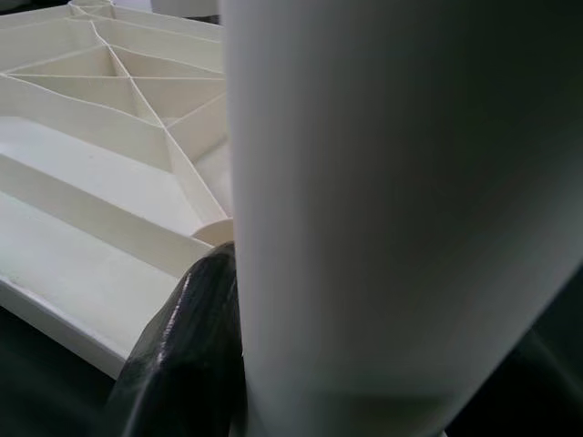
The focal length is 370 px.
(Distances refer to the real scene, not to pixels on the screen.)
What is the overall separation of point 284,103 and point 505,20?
0.03 meters

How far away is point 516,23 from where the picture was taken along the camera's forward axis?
0.04 metres

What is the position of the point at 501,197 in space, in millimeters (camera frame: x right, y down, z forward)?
(27, -2, 48)

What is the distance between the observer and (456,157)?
1.73 inches

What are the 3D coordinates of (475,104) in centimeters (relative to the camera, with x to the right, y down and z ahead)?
(2.1, -1.3, 4.1)

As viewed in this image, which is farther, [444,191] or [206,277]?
[206,277]

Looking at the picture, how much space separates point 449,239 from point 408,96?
0.067 ft

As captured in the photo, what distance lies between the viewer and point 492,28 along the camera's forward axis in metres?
0.04

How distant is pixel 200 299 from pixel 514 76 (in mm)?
55

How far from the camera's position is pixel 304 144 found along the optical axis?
46 millimetres

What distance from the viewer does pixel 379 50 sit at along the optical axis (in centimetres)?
4.0

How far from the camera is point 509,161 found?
0.149ft

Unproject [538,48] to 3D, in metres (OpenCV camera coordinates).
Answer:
(0.026, -0.018, 0.039)

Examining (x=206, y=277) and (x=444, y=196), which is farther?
(x=206, y=277)

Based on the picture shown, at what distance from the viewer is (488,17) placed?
3.7 cm

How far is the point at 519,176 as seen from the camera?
0.05 m

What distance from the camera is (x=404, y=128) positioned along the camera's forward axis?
0.04 m
